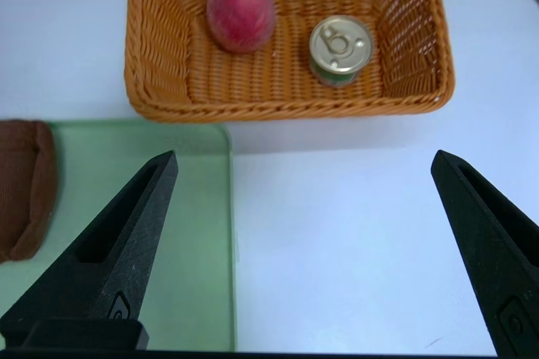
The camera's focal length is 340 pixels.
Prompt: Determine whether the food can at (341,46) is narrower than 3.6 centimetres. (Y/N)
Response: N

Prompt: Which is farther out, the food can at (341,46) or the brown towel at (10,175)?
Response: The food can

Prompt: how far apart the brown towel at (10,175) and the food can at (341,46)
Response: 33.6 centimetres

